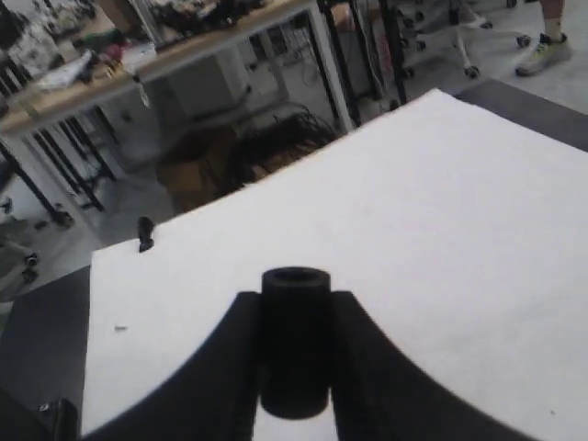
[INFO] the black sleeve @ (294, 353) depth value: 0.10 metres
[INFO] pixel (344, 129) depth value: 2.02 metres
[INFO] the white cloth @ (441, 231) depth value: 0.48 metres
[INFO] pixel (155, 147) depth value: 2.96 metres
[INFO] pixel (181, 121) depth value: 3.18 metres
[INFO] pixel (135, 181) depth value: 2.66 metres
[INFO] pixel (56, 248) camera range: 2.37 metres
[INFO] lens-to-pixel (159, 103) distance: 3.47 metres
